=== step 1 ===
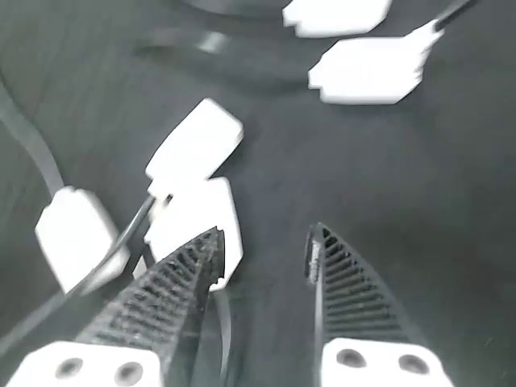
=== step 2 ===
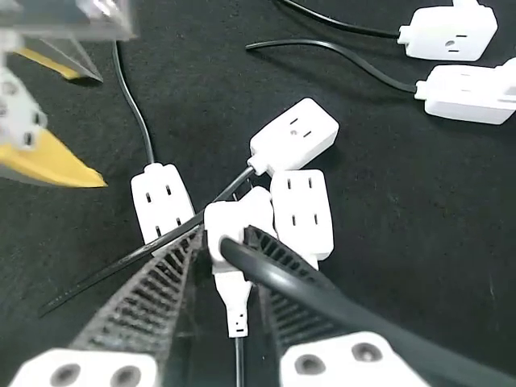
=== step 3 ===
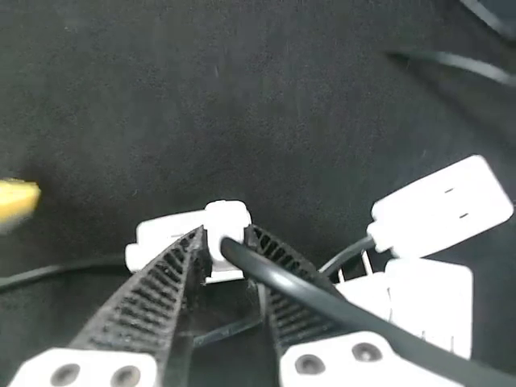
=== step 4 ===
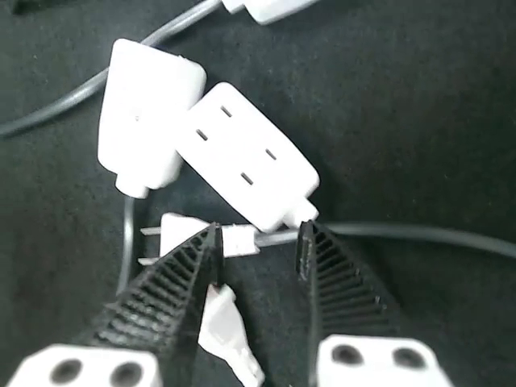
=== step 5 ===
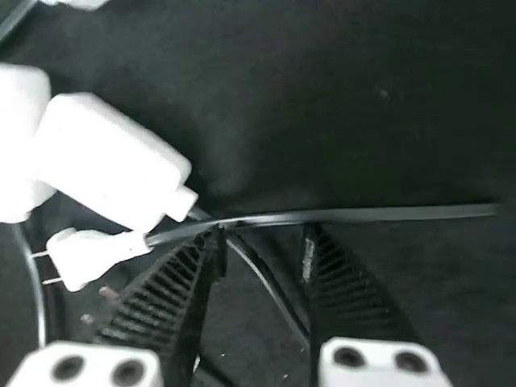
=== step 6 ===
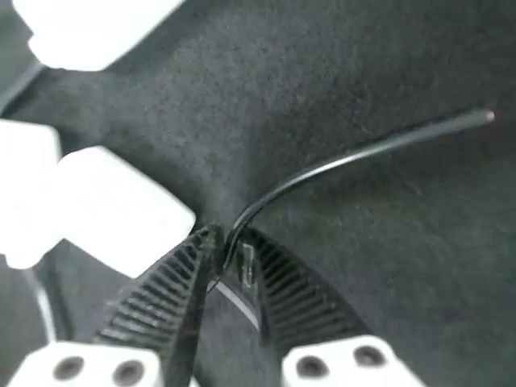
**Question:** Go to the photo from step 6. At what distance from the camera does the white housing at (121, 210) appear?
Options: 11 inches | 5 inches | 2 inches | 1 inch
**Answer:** 5 inches

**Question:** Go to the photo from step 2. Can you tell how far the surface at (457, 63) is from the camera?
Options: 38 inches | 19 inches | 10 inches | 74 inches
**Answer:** 10 inches

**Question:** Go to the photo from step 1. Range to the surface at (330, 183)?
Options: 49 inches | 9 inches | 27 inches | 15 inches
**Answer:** 9 inches

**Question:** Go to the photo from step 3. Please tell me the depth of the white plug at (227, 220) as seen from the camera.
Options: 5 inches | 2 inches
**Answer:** 5 inches

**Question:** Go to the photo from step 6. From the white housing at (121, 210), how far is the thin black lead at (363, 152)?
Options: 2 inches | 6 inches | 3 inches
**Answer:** 3 inches

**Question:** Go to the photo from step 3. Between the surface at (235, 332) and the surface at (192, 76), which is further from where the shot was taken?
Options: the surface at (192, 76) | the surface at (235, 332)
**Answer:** the surface at (192, 76)

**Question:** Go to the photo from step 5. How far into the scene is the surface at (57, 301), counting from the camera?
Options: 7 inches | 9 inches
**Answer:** 7 inches

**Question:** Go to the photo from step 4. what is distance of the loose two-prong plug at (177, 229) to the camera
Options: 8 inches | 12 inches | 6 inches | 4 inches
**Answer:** 6 inches

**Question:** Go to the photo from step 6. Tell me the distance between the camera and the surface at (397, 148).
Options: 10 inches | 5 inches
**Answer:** 5 inches

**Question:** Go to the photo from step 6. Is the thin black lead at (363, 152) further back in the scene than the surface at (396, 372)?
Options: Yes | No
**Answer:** Yes

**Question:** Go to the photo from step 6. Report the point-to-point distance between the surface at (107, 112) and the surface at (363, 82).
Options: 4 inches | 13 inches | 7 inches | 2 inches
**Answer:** 4 inches

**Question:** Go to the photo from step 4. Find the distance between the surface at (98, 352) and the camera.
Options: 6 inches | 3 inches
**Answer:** 3 inches

